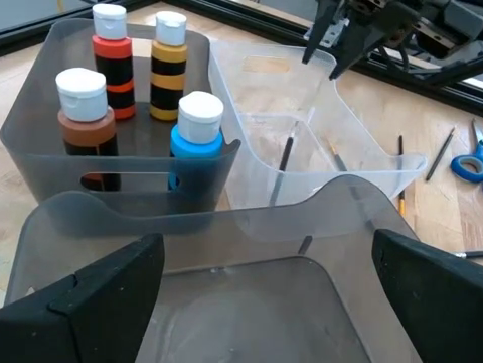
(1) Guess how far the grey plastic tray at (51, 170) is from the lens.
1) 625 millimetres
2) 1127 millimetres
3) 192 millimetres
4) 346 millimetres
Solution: 3
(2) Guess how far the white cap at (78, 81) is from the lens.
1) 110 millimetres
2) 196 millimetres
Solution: 2
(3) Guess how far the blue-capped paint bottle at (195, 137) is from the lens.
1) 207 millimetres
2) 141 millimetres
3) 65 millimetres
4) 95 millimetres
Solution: 1
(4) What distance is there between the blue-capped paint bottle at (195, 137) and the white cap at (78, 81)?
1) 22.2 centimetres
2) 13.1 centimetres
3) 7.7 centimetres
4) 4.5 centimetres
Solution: 3
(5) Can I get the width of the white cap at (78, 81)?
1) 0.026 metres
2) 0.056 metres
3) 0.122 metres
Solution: 1
